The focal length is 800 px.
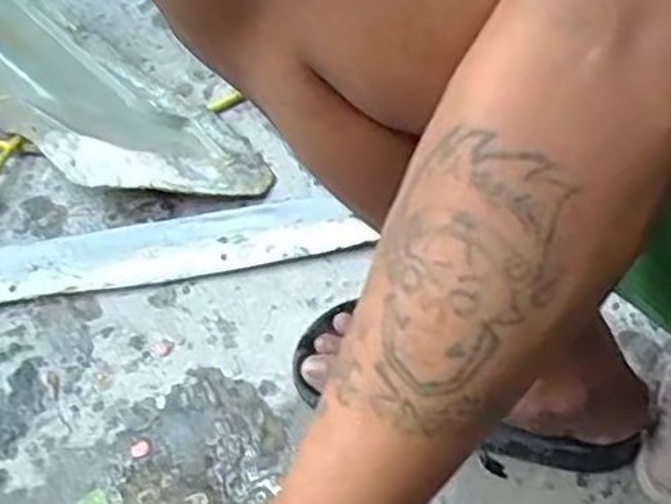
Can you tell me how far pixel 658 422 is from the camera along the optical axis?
1.923 ft

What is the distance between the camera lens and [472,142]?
0.800ft

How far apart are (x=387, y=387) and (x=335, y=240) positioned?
458 millimetres

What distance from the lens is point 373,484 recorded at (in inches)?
10.32

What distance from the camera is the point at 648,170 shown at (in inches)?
9.51

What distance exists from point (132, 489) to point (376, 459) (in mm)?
403

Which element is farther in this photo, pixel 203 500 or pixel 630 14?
pixel 203 500

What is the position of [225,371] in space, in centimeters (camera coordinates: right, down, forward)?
(-9.2, 9.9, 66.3)

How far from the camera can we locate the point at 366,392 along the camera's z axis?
0.264m

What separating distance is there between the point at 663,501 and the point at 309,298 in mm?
317

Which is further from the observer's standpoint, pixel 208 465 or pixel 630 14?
pixel 208 465

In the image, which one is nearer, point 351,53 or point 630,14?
point 630,14

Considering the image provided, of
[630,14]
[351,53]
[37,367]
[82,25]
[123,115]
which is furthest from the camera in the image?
[82,25]

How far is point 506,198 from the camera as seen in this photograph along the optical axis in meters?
0.242

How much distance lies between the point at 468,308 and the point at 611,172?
0.059 meters

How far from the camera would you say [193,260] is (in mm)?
714

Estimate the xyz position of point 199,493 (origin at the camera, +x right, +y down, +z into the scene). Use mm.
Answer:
(-103, 183, 599)

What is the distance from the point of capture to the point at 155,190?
2.457 feet

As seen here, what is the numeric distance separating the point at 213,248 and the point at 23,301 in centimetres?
17.5

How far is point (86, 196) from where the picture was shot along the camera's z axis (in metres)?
0.768

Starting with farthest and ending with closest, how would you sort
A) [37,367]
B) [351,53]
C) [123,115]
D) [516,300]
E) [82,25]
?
[82,25] → [123,115] → [37,367] → [351,53] → [516,300]

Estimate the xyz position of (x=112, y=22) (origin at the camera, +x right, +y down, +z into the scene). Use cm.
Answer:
(-25.5, -26.2, 90.5)

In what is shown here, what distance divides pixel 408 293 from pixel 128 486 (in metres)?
0.431
